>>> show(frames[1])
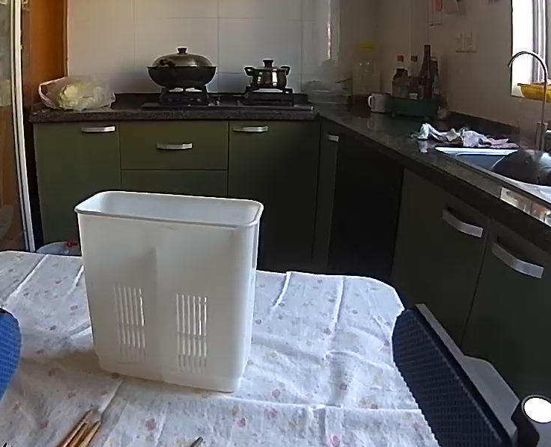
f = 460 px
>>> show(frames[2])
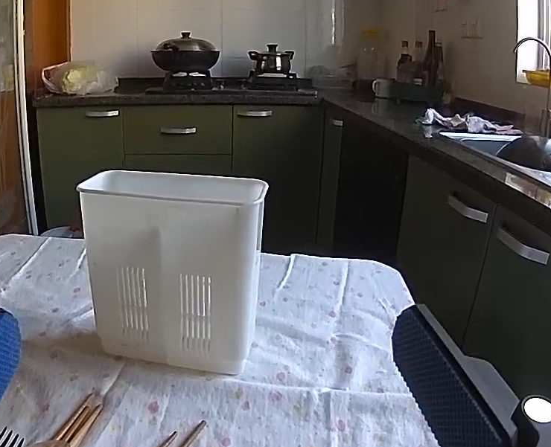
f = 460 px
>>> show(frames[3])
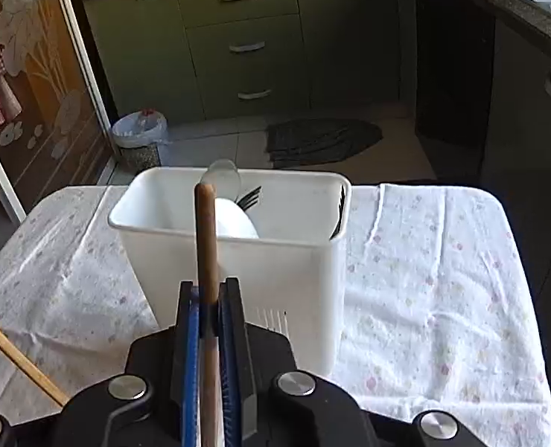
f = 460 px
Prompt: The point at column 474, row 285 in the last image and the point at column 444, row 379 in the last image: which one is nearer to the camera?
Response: The point at column 444, row 379 in the last image

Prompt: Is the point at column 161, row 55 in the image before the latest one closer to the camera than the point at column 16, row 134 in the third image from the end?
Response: Nope

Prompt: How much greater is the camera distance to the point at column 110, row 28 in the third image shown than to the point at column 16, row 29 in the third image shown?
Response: 0.47 m

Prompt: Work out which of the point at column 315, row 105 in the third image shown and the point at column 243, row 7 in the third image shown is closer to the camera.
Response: The point at column 243, row 7 in the third image shown

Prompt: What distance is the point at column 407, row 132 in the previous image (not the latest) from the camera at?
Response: 1.14 m

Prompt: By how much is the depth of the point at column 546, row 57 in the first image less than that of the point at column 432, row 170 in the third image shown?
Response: 0.31 m

